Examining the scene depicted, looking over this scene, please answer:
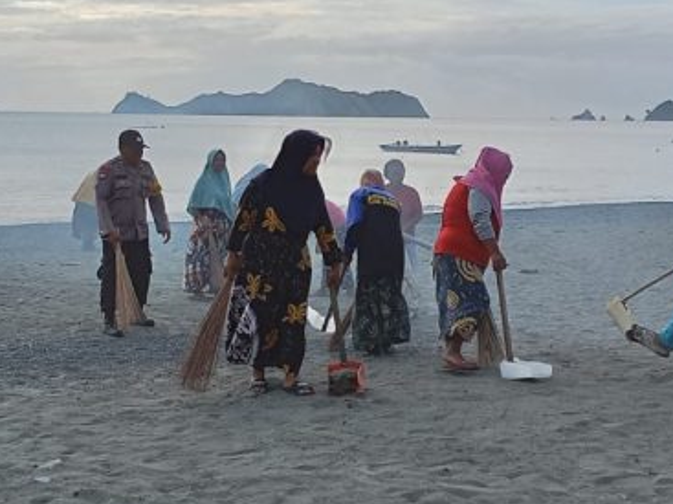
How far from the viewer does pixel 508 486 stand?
5203mm

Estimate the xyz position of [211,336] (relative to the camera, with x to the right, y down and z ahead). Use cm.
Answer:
(-74, 50, 689)

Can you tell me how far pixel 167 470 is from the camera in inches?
212

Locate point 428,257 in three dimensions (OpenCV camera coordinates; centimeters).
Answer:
(123, 7, 1579)

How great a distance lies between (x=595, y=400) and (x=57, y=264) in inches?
371

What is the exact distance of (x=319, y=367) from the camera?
26.3ft

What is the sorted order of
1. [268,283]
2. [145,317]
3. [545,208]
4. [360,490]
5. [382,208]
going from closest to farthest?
[360,490] → [268,283] → [382,208] → [145,317] → [545,208]

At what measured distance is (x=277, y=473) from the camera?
17.5 ft

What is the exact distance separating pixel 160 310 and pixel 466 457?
5.67 m

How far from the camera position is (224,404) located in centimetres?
673

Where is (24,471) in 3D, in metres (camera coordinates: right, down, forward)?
(-1.42, 1.01, 5.31)

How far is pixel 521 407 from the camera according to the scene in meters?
6.70

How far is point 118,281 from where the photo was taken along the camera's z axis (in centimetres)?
928

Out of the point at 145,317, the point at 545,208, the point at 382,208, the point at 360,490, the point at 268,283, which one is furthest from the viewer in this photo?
the point at 545,208

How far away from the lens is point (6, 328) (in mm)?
9742

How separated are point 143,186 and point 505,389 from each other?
3.44 m

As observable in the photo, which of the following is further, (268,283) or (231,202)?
(231,202)

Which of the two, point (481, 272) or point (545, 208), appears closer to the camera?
point (481, 272)

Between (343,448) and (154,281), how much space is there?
7688 millimetres

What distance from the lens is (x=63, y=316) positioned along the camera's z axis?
10.4 meters

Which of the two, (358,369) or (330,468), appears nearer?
(330,468)

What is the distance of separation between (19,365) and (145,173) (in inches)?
76.2

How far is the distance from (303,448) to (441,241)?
238 cm
